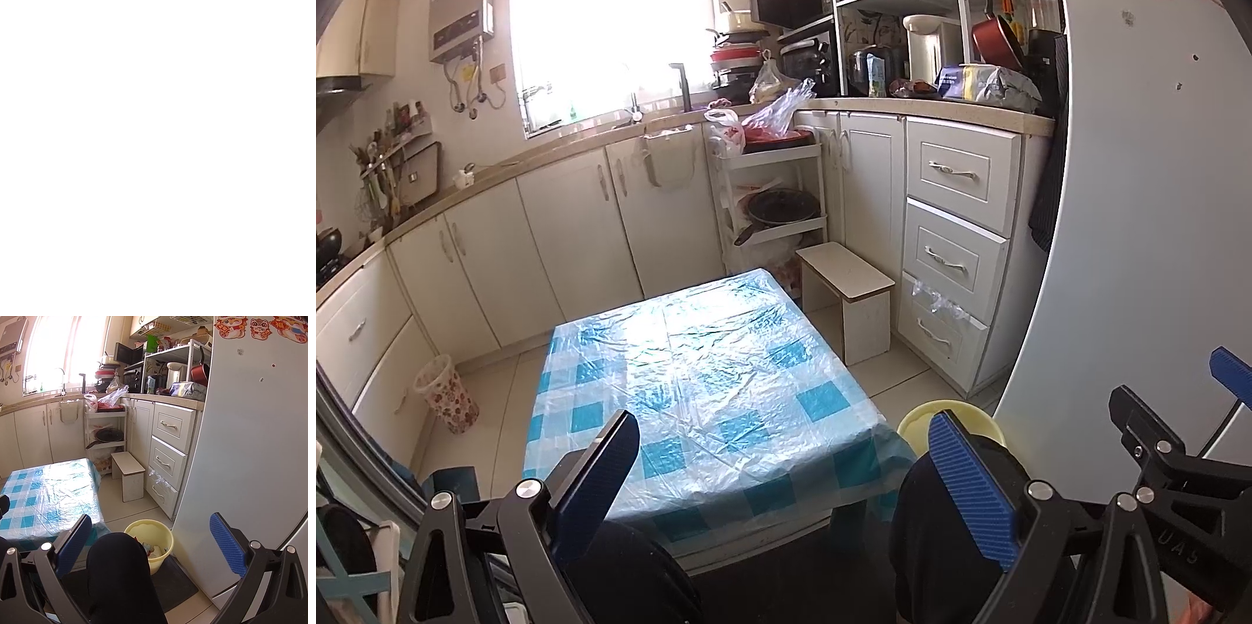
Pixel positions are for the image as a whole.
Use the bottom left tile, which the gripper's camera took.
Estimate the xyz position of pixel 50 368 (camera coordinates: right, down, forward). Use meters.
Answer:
(-1.270, -1.286, 1.137)

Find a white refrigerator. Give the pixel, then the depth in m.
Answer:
(258,458), 0.285 m

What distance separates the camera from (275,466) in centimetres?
24.7

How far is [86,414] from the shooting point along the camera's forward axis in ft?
3.392

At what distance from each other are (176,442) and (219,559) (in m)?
0.572

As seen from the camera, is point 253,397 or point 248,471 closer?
point 253,397

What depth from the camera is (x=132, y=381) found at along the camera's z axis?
1382 millimetres

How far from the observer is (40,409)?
0.944 meters

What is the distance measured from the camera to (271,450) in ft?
0.816

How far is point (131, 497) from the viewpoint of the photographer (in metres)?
1.122

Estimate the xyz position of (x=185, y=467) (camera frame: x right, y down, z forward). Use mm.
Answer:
(162, -16, 737)

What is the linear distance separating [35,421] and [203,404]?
138.5 centimetres

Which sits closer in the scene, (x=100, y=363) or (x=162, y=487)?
(x=162, y=487)

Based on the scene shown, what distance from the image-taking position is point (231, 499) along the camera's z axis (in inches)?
14.38

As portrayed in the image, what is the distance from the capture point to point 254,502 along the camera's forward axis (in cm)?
30.3

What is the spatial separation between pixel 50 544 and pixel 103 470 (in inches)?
52.21

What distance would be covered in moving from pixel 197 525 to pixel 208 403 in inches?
16.51

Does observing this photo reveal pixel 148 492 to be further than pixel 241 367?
Yes

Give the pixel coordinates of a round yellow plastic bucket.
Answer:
(167, 535)
